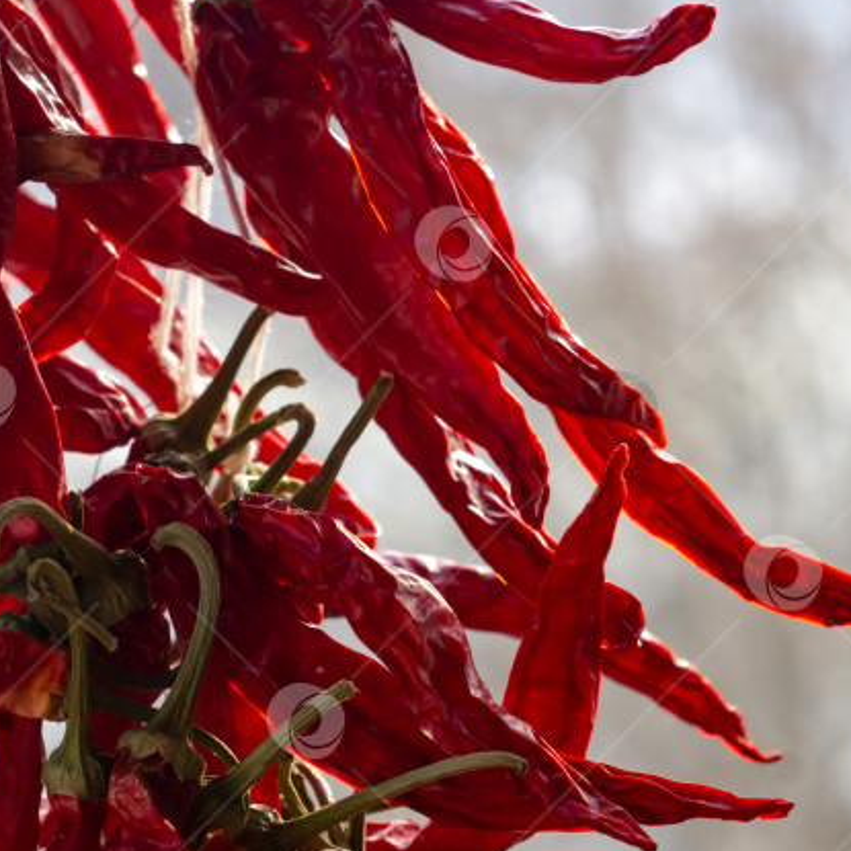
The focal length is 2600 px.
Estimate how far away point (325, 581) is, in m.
0.421
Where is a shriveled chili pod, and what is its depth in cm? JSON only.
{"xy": [505, 13], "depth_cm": 45.3}
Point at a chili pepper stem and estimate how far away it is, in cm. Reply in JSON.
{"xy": [191, 667], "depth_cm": 40.1}
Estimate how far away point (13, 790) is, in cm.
43.6
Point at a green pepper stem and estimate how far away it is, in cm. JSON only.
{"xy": [388, 796], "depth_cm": 40.7}
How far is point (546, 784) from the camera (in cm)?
40.3
